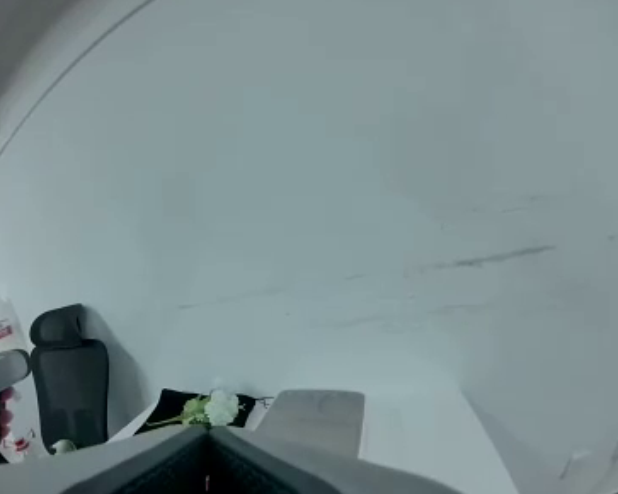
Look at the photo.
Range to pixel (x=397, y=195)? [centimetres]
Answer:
60.3 centimetres
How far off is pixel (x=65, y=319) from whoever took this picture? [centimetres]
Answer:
64.9 centimetres
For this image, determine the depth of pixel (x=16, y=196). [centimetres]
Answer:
70.6 centimetres
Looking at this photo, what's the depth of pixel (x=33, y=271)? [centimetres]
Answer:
70.8 centimetres
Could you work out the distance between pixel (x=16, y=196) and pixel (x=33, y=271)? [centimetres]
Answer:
39.6 centimetres
